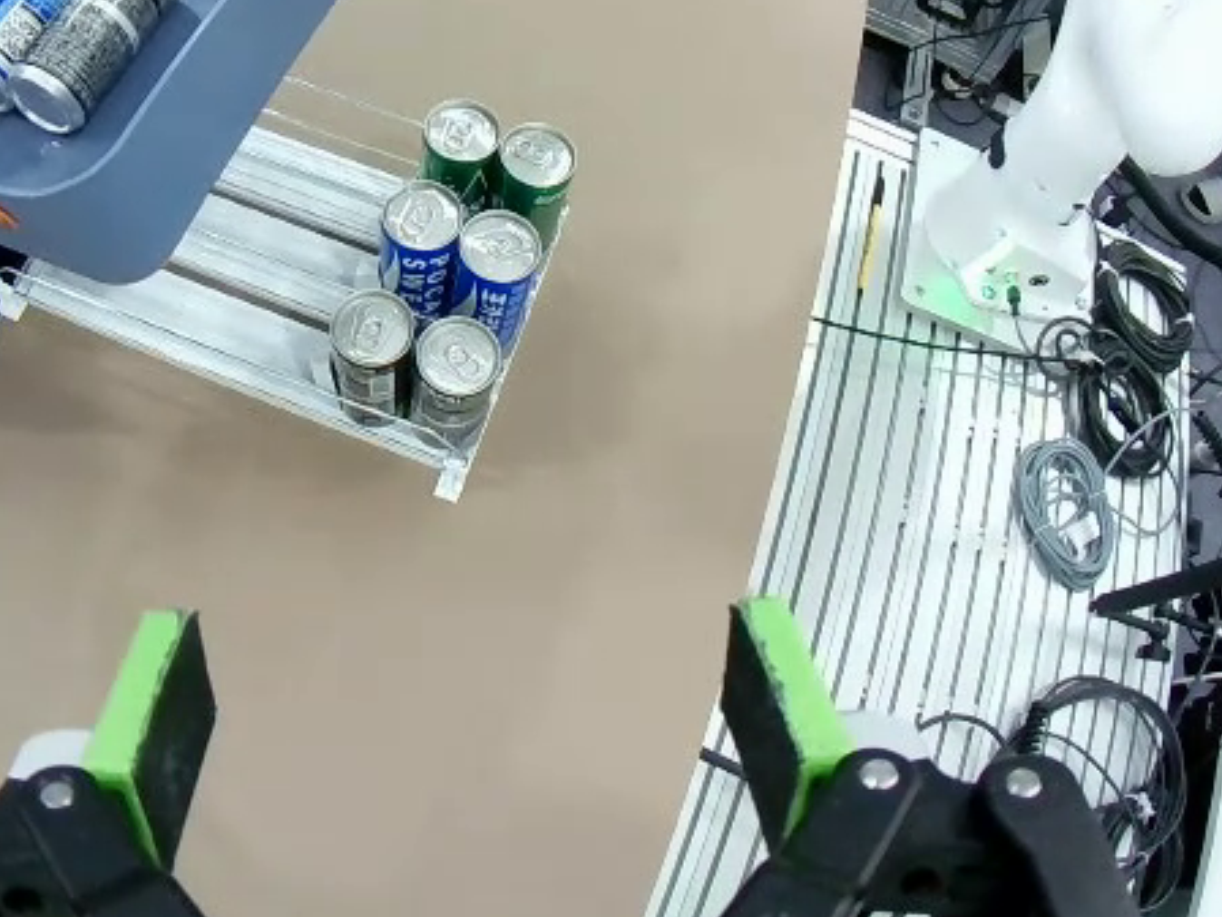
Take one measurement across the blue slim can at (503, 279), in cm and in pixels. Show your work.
Real span ≈ 4.8 cm
Endpoints: (457, 268), (531, 287)
Span in pixels = sqrt((531 - 457)^2 + (287 - 268)^2) = 76 px
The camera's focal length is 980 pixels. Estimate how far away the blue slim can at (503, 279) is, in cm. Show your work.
Distance = focal length * real span / span in pixels = 980 * 4.8 / 76 = 61.9 cm
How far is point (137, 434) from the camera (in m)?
0.674
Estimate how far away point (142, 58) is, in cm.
54.3
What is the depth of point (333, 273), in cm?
73.6
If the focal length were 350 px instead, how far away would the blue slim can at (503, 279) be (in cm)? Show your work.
Distance = focal length * real span / span in pixels = 350 * 4.8 / 76 = 22.1 cm
